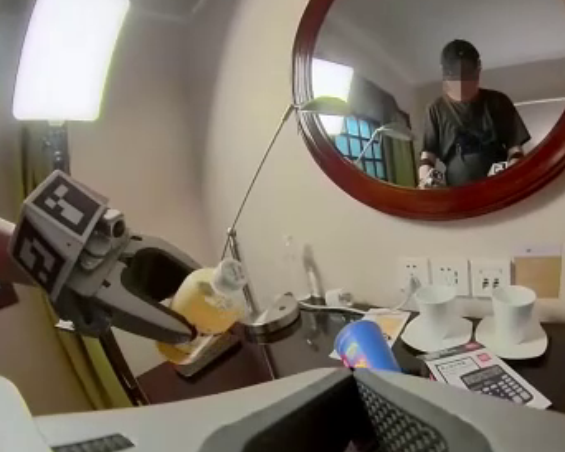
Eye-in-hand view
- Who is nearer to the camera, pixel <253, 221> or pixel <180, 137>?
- Pixel <253, 221>
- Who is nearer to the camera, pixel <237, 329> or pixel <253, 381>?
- Pixel <253, 381>
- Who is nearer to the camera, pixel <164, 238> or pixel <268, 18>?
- Pixel <268, 18>
